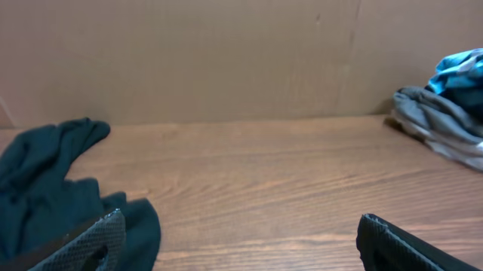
What is the projected distance from the fingertips to the black fabric seen at [49, 203] along the approach direction in mm? Tell me briefly.
=> 186 mm from the fingertips.
Test item: indicate whether the black fabric seen at [49, 203] is located left or right of the gripper. Tell me briefly.
=> From what I can see, left.
